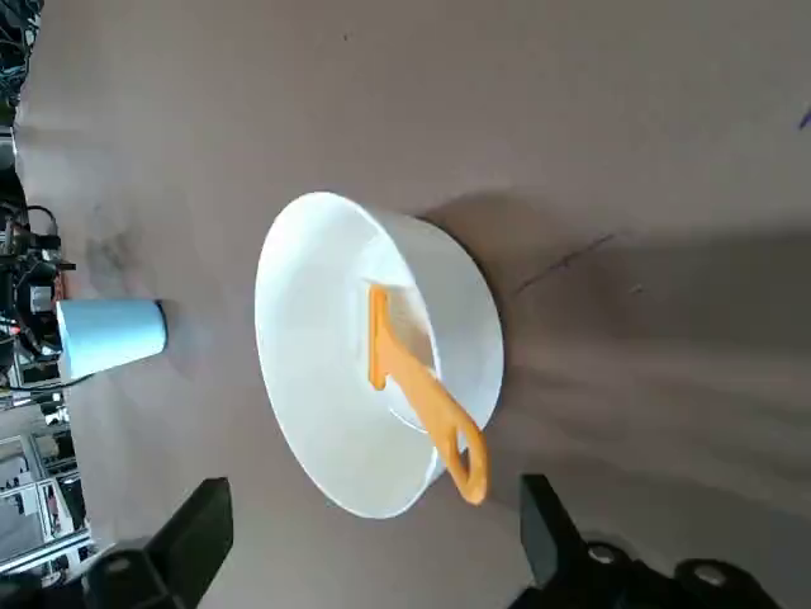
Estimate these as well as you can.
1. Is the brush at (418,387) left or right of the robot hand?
Right
